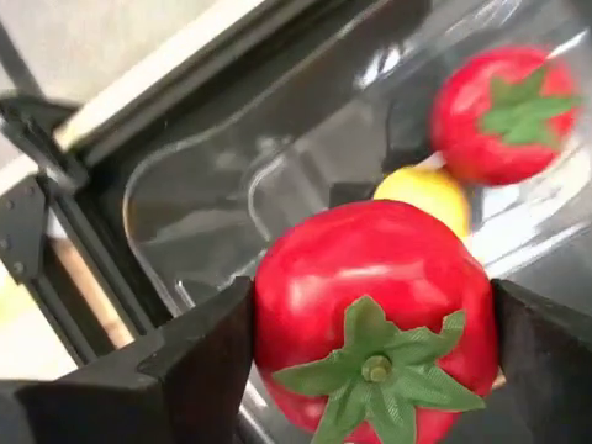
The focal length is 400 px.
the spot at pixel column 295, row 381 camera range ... 8.3 cm
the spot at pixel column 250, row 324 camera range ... 9.9 cm
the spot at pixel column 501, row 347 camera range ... 9.2 cm
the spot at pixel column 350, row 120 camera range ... 25.3 cm
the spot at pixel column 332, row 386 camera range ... 8.3 cm
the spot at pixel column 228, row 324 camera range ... 8.5 cm
